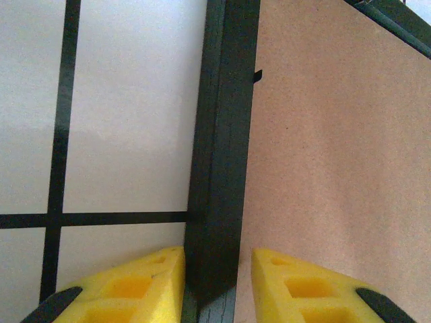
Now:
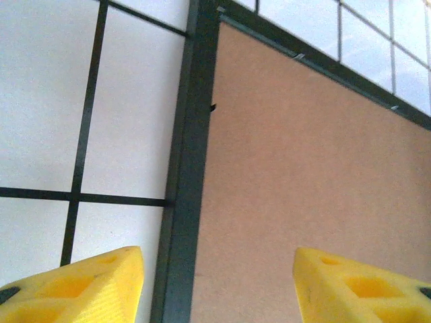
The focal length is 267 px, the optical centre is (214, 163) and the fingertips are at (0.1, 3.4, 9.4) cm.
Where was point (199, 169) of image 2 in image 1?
[238, 167]
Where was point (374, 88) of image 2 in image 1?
out of view
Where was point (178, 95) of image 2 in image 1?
[202, 57]
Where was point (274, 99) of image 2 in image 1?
[332, 67]
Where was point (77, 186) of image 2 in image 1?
[56, 205]
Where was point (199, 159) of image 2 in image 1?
[237, 153]
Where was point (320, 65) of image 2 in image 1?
[386, 14]
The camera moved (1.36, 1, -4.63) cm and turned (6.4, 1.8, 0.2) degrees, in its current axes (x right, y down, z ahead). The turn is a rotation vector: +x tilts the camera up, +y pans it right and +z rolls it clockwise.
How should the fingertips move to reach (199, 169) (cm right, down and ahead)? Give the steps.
Same point in image 1: (238, 167)
Lens distortion: small
Without the rotation = (238, 167) rotated by (-6.4, -1.8, -0.2) degrees = (230, 197)
Shift in x = 230 - 199 = 31 px
Pixels from centre = 230 - 214 = 16 px
Depth = (focal length * move right - pixels from centre * move ahead) / shift = (267 * 1.36 - 16 * (-4.63)) / 31 = (363.12 - (-74.08)) / 31 = 437.2 / 31 = 14.1 cm
Right of the camera = (x - centre x) * depth / focal length = (199 - 214) * 14.1 / 267 = -0.8 cm
Down from the camera = (y - centre y) * depth / focal length = (169 - 163) * 14.1 / 267 = 0.3 cm
From the fingertips = (right, down, depth) - fingertips = (-0.8, 0.3, 14.1) - (0.1, 3.4, 9.4) = (-0.9, -3.1, 4.7) cm
Is that point where the fingertips would close? no
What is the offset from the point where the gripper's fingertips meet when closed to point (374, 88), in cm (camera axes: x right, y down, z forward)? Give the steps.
Same point in image 1: out of view, so can't triangulate
Depth: about 25.6 cm
Right of the camera: about 15.5 cm
Down from the camera: about -7.2 cm
From the fingertips = (right, down, depth) - fingertips = (15.5, -7.2, 25.6) - (0.1, 3.4, 9.4) = (15.4, -10.6, 16.2) cm
Is that point where the fingertips would close? no
